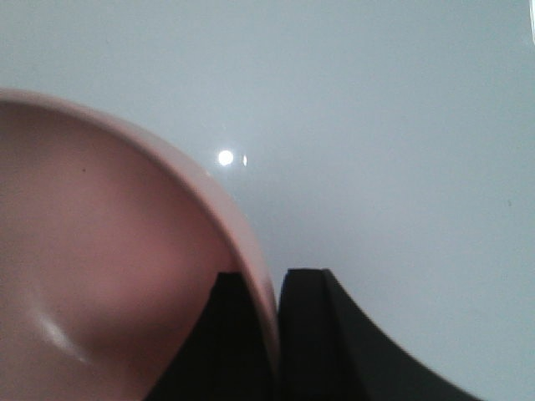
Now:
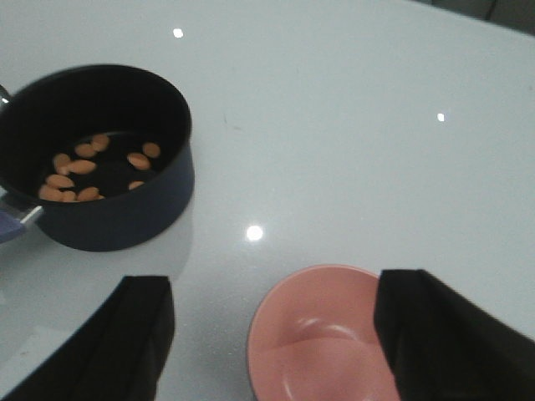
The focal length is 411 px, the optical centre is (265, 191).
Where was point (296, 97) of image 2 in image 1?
[113, 74]
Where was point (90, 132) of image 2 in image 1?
out of view
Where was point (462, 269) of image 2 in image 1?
[313, 220]
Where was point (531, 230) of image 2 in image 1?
[381, 146]
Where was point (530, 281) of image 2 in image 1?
[384, 207]
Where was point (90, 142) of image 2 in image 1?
out of view
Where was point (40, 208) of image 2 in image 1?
out of view
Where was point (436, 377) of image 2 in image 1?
on the gripper
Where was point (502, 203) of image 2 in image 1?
[349, 124]
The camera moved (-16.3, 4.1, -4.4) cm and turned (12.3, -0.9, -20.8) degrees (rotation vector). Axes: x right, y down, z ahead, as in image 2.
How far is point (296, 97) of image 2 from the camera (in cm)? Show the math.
Match in image 1: (113, 74)
Lens distortion: small
Corrected for the turn = (113, 74) rotated by (-12.3, 0.9, 20.8) degrees = (161, 122)
Disparity in x = 161 - 296 = -135 px
Pixels from centre = 161 - 265 = -104 px
Depth = (focal length * move right - pixels from centre * move ahead) / disparity = (411 * (-16.3) - (-104) * (-4.4)) / (-135) = (-6699.3 - 457.6) / (-135) = -7156.9 / (-135) = 53.0 cm
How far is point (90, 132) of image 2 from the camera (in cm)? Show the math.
Match in image 1: out of view, so can't triangulate
Depth by eye: about 45.0 cm
